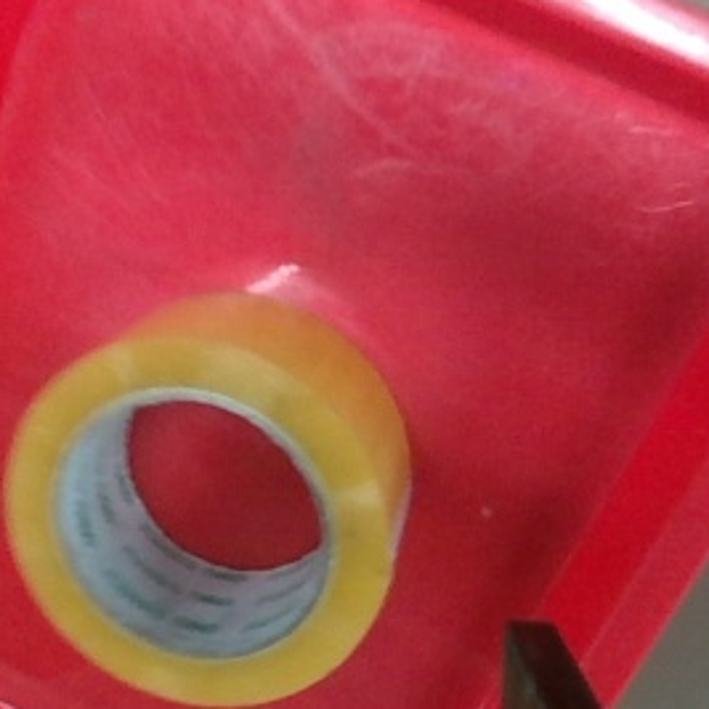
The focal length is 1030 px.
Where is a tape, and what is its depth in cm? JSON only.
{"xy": [341, 407], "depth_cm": 26.9}
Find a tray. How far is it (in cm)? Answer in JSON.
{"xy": [484, 160], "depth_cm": 29.1}
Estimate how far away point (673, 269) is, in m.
0.286
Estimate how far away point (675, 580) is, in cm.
28.2
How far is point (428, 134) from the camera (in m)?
0.293
